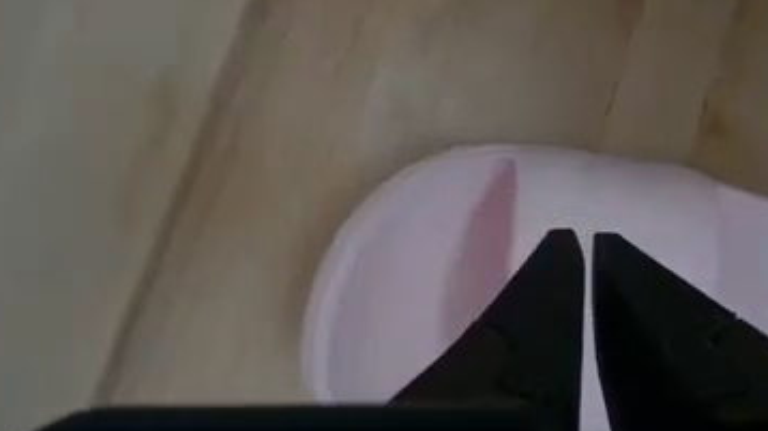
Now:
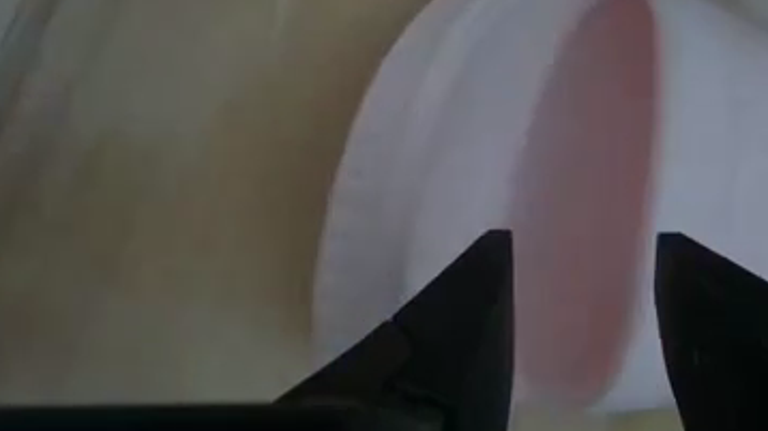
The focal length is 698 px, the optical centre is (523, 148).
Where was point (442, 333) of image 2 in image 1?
on the gripper
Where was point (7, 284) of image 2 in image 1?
[160, 354]
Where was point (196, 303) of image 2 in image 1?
[254, 364]
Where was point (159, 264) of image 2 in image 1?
[233, 344]
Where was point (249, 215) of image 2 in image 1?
[282, 316]
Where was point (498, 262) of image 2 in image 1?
on the gripper
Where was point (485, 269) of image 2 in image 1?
on the gripper
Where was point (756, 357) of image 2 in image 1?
on the gripper
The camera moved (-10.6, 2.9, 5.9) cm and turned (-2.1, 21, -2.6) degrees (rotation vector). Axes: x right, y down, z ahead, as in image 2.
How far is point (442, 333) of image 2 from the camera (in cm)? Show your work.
Same point in image 1: it moves with the camera, so can't triangulate
Estimated depth ~ 7.1 cm
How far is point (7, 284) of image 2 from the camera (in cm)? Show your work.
Same point in image 1: (160, 354)
Lens distortion: too large to triangulate
Estimated depth ~ 9.6 cm
